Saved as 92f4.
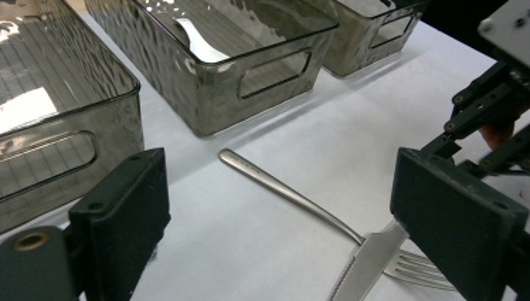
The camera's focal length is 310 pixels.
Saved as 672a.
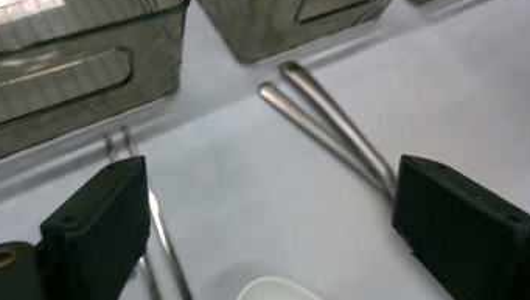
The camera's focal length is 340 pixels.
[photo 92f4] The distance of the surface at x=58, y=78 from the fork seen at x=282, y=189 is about 0.229 metres.
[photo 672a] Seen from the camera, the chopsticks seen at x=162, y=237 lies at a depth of 0.187 metres.
